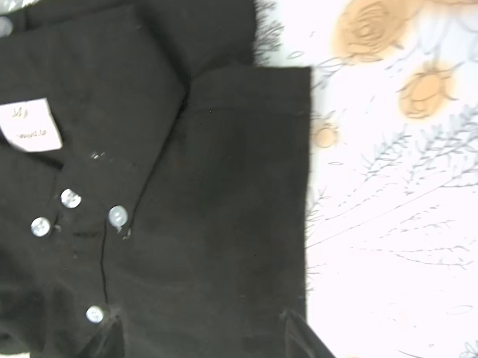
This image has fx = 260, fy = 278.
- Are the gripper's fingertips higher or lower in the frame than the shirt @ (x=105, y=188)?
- Lower
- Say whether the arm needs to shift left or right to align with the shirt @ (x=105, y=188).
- Left
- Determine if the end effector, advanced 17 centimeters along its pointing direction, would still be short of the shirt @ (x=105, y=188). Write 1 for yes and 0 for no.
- 0
